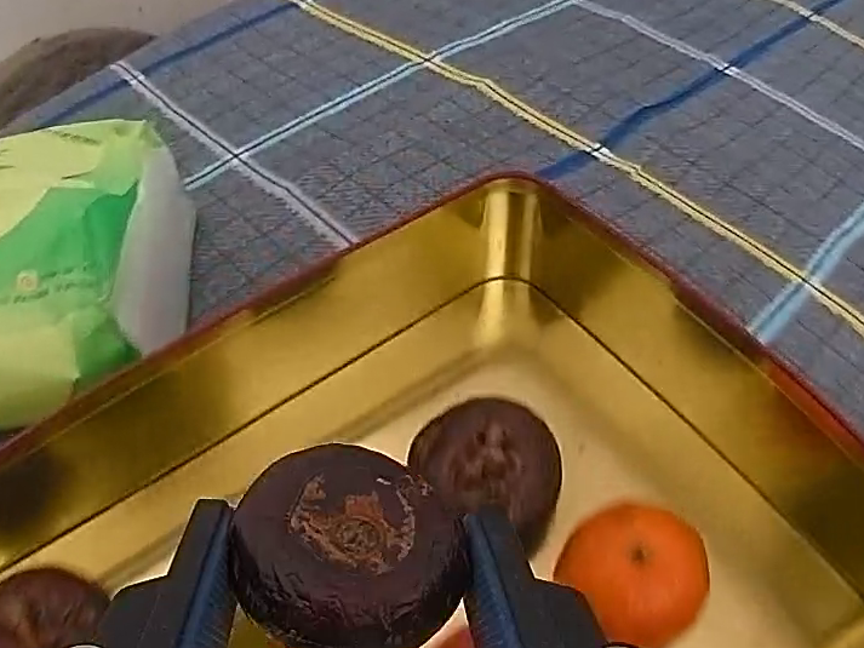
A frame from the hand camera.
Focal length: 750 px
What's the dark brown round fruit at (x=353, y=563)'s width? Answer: 3.7 centimeters
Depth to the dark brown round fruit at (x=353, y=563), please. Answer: 10.7 centimeters
